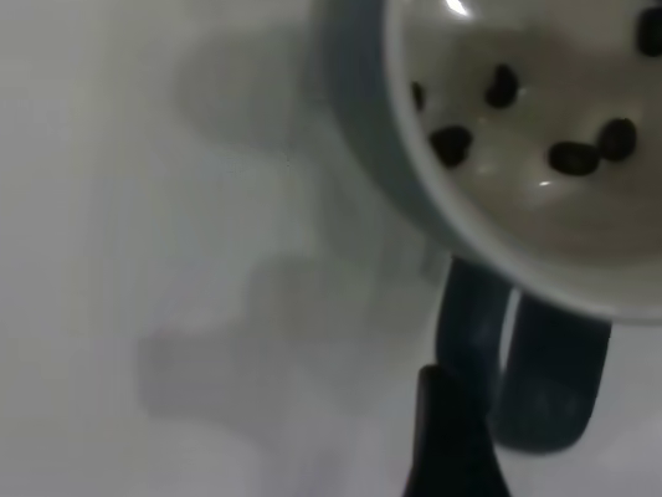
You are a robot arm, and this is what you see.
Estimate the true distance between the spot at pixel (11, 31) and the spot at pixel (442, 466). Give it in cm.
15.8 cm.
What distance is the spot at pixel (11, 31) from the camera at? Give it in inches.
7.6 in.
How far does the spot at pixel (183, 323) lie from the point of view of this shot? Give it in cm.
20.9 cm.
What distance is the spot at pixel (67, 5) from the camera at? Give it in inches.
7.5 in.
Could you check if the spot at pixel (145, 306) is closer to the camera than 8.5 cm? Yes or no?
No.
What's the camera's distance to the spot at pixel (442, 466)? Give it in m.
0.095 m.
